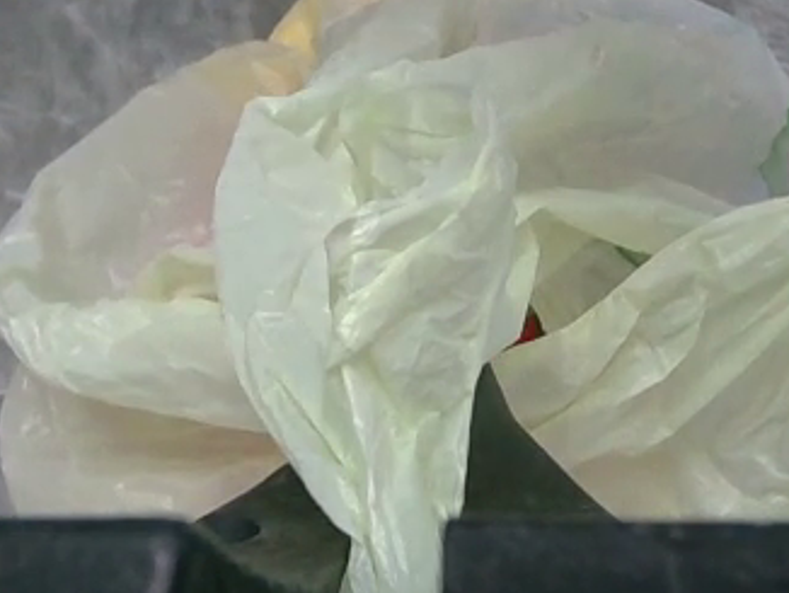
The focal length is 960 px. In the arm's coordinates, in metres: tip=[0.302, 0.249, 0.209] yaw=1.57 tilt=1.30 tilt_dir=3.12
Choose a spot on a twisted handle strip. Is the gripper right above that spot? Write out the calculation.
Twisted handle strip: pixel (386, 390)
Spot straight below the gripper: (442, 357)
Gap right in the image ≈ -0.008 m
Gap up in the image ≈ -0.015 m
Image right, in the arm's axes = (cos(yaw), sin(yaw)) = (cos(1.57), sin(1.57)) = (0.001, 1.000)
Image up, in the arm's axes = (-sin(yaw), cos(yaw)) = (-1.000, 0.001)
Move = gap right · image right + gap up · image up = -0.008 · (0.001, 1.000) + (-0.015) · (-1.000, 0.001) = (0.015, -0.008) m
Target = tip + move = (0.302, 0.249) + (0.015, -0.008) = (0.317, 0.241) m
Length of the move = √(0.015² + (-0.008)²) = 0.017 m
Lined up (within 0.02 m)? 0.017 < 0.02, so yes
